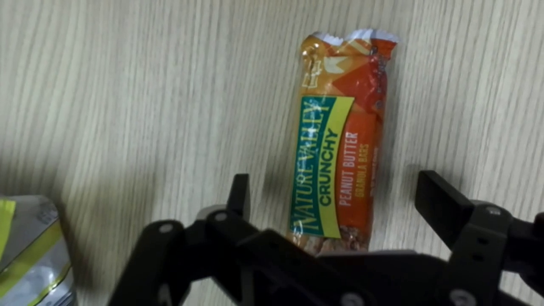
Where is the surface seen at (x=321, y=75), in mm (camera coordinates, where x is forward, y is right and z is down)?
(145, 22, -34)

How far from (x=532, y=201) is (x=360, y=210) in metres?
0.093

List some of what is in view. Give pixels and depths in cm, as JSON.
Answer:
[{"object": "orange granola bar", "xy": [339, 140], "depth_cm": 14.2}]

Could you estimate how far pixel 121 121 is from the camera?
0.186m

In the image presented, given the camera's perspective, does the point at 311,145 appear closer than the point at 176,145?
Yes

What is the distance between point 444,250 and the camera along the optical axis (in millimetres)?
167

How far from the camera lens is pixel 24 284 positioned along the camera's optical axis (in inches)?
6.11

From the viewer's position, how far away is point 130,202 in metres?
0.190

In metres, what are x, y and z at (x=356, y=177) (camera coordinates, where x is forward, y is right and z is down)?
(0.142, 0.037, 0.013)

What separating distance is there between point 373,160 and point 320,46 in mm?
61

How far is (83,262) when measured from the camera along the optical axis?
19.8 centimetres

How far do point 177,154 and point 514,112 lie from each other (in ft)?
0.593

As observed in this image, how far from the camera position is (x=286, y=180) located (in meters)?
0.175

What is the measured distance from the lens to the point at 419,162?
0.165 metres

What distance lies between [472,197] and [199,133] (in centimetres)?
15.2

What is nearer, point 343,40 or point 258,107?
point 343,40

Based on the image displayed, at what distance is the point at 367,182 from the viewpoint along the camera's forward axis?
0.143m

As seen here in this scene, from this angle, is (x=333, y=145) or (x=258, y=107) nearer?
(x=333, y=145)
